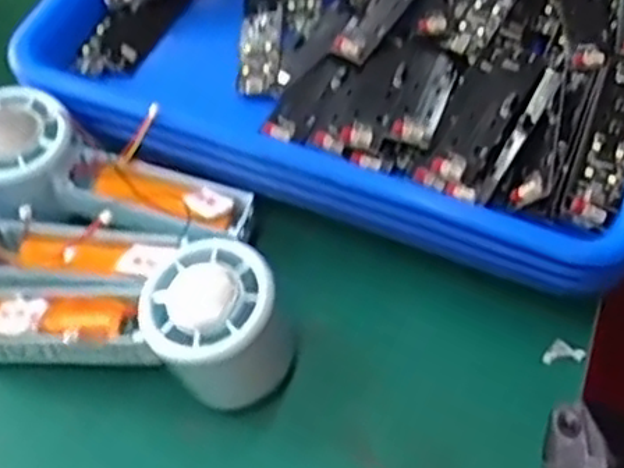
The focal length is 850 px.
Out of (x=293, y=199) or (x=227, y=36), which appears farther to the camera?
(x=227, y=36)

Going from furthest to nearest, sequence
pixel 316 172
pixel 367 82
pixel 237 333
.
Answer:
1. pixel 367 82
2. pixel 316 172
3. pixel 237 333

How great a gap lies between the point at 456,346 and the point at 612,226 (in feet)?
0.304

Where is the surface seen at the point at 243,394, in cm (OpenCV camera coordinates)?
(-3.1, 7.3, 40.5)

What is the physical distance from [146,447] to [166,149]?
14.1 centimetres

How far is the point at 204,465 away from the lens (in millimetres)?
399

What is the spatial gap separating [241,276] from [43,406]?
0.387 feet

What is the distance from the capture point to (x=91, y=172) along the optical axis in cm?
43.2

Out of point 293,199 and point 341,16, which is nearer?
point 293,199

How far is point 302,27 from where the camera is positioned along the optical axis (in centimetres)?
47.0

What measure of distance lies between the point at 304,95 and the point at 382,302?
118 millimetres

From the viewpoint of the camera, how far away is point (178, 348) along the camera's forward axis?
0.357m

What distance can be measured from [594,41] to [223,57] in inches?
7.95

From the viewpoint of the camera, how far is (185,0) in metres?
0.488

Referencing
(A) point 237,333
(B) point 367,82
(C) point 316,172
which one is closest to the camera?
(A) point 237,333

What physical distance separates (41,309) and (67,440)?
0.199 feet

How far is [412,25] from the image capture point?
458 mm

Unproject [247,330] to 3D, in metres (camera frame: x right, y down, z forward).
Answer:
(-0.026, 0.039, 0.359)

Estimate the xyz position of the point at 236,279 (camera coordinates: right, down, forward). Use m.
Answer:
(-0.032, 0.019, 0.373)

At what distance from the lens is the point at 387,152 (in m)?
0.422

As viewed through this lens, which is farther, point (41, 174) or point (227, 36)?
point (227, 36)

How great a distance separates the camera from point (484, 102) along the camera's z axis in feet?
1.381

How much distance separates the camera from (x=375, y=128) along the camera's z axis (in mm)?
423
